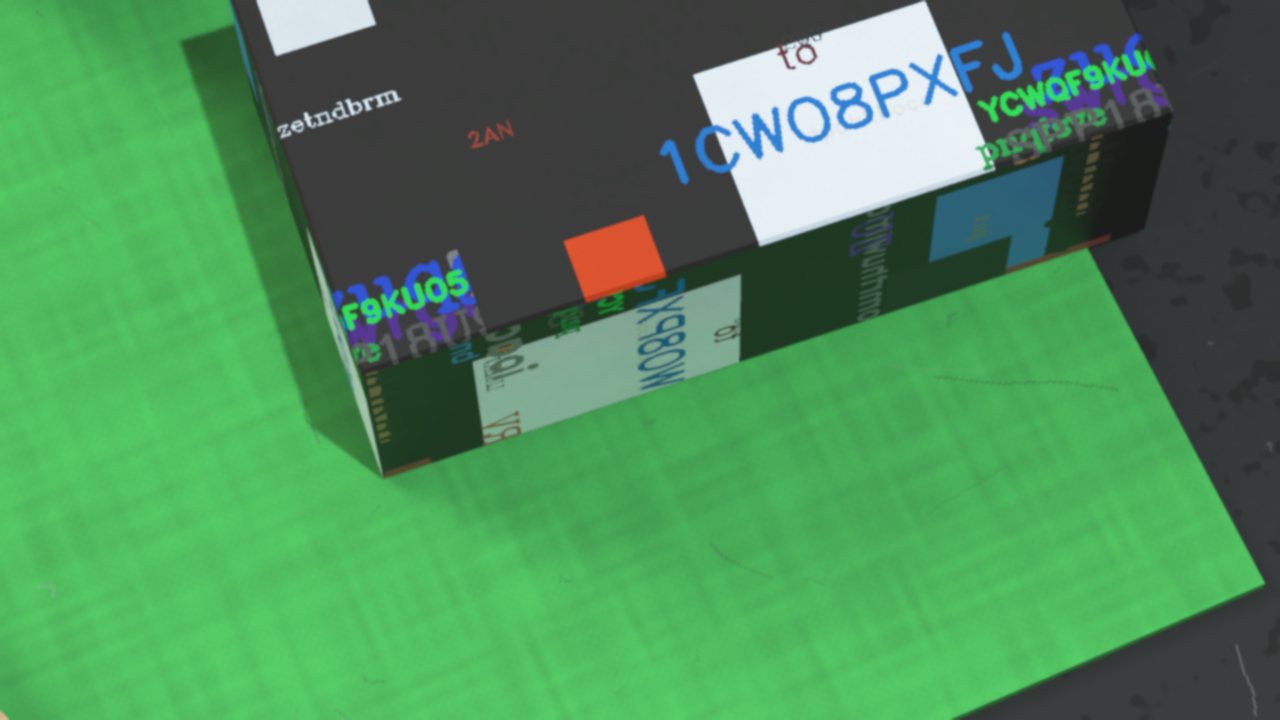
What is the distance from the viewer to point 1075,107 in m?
0.76

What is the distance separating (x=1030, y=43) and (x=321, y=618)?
181mm

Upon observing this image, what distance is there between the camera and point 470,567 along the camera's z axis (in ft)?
2.58

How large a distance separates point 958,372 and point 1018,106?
0.07 meters

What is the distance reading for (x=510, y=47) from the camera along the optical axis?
2.520 ft

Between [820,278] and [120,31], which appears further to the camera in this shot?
[120,31]

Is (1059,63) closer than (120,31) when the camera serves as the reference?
Yes

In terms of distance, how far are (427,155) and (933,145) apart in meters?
0.10

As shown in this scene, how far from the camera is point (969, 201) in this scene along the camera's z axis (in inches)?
30.21

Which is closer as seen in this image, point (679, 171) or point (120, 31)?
point (679, 171)

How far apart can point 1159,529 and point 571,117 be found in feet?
0.48

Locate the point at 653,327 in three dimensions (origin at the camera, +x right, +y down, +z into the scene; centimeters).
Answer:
(0.3, -0.6, 77.1)

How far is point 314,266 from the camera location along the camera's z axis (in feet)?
2.59

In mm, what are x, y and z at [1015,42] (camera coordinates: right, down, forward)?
(73, -62, 767)

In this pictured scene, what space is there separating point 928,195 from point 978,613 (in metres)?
0.09

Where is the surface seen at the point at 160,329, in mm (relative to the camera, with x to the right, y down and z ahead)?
(-99, -6, 809)

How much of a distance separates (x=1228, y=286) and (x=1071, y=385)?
4.1cm

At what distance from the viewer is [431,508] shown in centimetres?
79.3

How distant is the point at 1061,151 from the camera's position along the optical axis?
760 millimetres

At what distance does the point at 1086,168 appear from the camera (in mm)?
772

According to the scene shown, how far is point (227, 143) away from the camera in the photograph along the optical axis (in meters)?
0.82
